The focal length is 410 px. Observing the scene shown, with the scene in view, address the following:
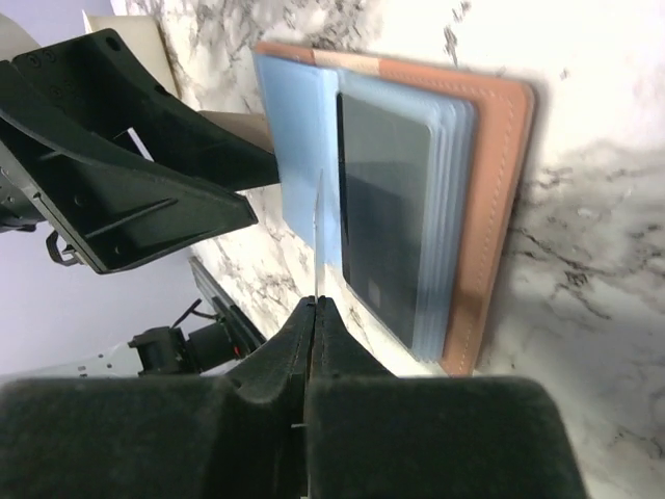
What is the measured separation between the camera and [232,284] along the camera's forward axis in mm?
527

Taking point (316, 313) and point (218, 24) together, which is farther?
point (218, 24)

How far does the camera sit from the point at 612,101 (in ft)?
0.27

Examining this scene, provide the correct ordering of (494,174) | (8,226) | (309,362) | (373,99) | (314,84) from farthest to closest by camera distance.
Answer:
1. (8,226)
2. (314,84)
3. (373,99)
4. (494,174)
5. (309,362)

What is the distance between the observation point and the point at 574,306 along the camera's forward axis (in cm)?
10.6

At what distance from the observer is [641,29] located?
75mm

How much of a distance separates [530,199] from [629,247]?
2.6 cm

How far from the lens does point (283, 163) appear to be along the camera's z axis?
22.1cm

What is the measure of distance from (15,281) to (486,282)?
84.5 cm

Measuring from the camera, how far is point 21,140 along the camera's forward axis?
0.17 metres

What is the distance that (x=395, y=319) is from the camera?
0.522 ft

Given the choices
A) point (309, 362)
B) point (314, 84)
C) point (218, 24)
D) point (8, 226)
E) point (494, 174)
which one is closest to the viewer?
point (309, 362)

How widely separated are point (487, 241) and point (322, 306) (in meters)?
0.05

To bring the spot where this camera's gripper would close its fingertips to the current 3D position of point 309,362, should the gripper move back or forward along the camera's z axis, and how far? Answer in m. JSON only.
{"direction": "back", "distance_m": 0.062}

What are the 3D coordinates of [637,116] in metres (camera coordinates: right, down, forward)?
(0.060, -0.027, 0.080)

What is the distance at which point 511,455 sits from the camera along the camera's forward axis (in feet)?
0.10

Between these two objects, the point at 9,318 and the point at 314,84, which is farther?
the point at 9,318

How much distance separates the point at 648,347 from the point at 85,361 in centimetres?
55.5

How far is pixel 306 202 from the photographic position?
210 millimetres

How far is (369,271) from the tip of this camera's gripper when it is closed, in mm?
29

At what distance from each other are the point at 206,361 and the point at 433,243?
20.82 inches

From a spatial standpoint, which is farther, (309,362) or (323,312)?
(323,312)

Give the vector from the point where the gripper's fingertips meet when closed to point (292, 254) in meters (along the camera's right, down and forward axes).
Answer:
(-0.024, -0.018, 0.135)

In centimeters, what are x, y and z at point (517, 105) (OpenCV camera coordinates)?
(4.3, -3.5, 9.6)

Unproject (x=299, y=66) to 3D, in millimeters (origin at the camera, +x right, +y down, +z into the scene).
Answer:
(-15, -76, 166)

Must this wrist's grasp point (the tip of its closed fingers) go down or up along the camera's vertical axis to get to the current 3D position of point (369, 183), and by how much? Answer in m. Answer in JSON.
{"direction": "up", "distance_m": 0.044}

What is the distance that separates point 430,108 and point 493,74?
0.058 ft
